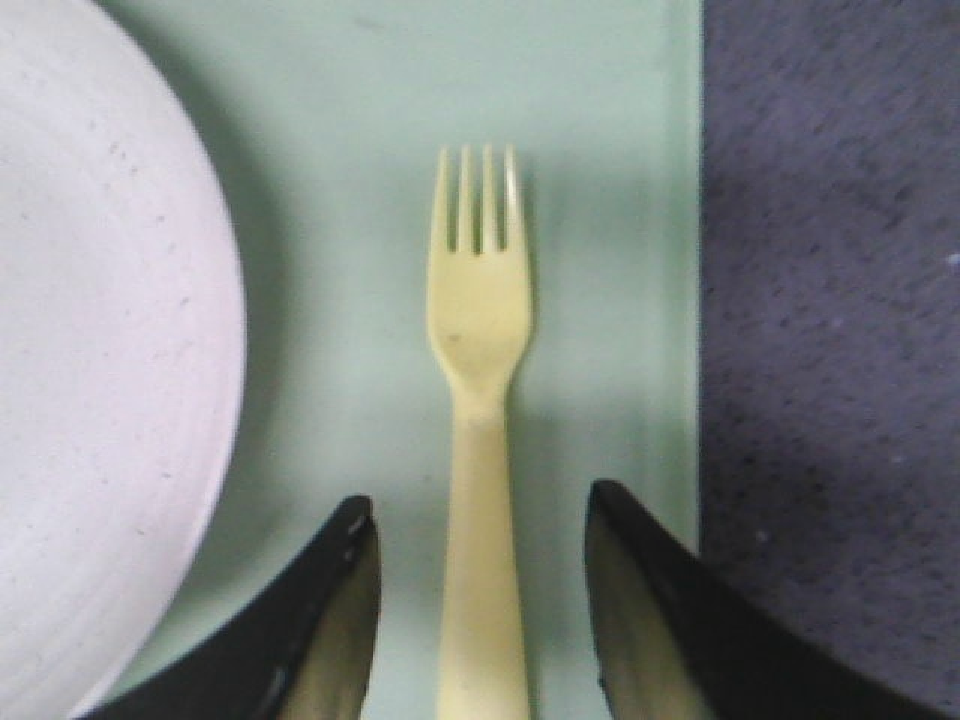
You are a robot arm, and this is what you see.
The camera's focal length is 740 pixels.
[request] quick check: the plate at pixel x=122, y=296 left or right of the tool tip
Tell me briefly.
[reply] Left, judging by the image.
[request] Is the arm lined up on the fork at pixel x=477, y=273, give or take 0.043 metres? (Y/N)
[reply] Y
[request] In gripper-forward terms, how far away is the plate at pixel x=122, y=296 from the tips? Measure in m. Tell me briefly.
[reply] Approx. 0.072 metres.
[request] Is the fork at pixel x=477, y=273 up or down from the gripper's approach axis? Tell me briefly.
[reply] The gripper should go up.
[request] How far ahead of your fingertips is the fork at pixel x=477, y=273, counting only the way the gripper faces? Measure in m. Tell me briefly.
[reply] 0.077 metres ahead.
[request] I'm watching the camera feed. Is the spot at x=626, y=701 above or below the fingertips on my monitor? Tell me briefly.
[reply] The spot at x=626, y=701 appears below the fingertips in the camera image.
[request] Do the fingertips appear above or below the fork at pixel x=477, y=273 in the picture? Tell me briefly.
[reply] In the picture, the fingertips are below the fork at pixel x=477, y=273.
